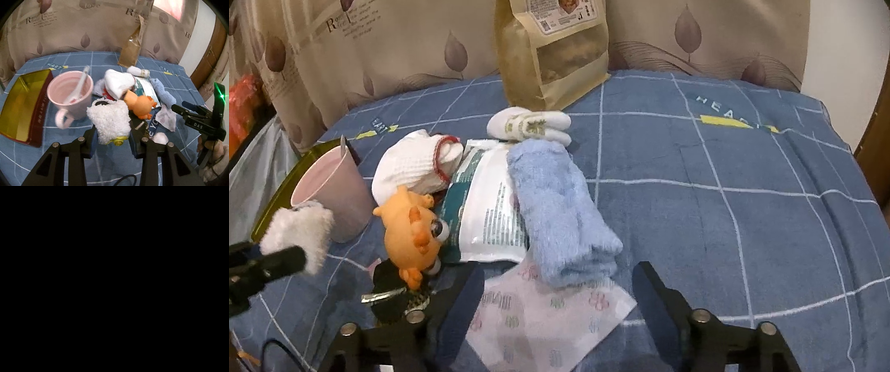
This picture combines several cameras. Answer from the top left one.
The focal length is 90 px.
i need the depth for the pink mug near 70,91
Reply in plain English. I'd estimate 20.2 centimeters.
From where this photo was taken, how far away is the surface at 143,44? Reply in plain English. Maybe 43.6 centimeters.
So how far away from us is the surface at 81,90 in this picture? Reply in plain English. Its depth is about 18.8 centimeters.
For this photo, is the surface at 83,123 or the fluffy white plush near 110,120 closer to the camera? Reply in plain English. the fluffy white plush near 110,120
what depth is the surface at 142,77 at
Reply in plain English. It's roughly 28.5 centimeters from the lens.
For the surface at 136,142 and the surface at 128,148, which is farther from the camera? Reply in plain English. It would be the surface at 128,148.
